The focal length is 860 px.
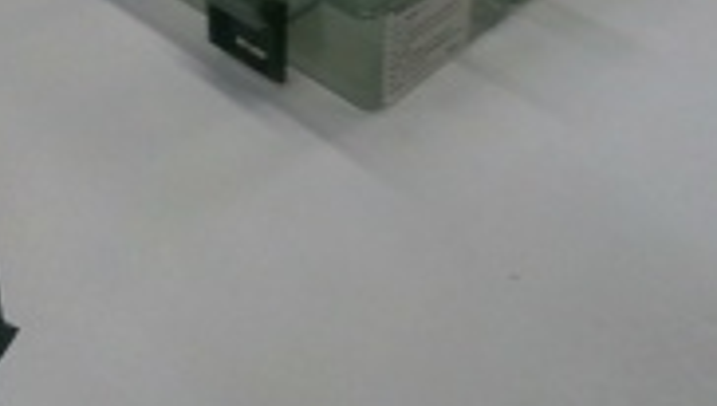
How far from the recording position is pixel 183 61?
23.8cm

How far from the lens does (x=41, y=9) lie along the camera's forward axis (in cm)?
25.4

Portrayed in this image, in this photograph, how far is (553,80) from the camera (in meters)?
0.232

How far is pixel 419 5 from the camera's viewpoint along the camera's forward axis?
205mm

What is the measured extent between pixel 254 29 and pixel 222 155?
1.34 inches

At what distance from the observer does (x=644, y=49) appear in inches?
9.50

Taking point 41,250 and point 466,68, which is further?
point 466,68

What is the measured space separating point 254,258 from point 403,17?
0.067m

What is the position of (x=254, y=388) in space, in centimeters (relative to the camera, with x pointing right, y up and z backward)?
(-2.1, -3.6, -16.9)

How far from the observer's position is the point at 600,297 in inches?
7.18

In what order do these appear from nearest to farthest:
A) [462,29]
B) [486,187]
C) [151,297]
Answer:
[151,297] → [486,187] → [462,29]

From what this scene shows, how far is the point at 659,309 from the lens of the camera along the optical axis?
0.590 ft

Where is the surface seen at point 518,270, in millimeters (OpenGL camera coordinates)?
(35, -14, -188)

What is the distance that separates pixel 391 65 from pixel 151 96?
0.066 m

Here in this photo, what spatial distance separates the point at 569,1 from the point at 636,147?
63 millimetres

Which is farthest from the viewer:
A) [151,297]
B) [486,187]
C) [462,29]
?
[462,29]

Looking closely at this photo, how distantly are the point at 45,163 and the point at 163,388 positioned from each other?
2.88 inches

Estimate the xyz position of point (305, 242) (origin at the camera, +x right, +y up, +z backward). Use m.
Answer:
(-0.012, -0.009, -0.194)

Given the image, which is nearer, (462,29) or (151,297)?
(151,297)

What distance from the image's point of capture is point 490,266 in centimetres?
18.9

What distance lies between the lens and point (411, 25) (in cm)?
20.9

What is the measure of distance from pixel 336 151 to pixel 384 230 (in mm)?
27
